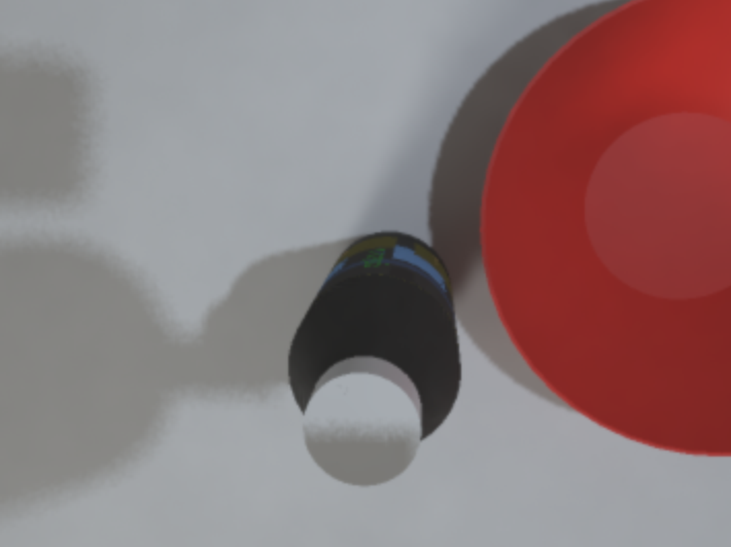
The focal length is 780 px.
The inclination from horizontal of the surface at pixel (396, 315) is 65 deg.
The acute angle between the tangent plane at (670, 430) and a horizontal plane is 57 deg.
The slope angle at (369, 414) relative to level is 0 deg.
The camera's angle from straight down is 13 deg.
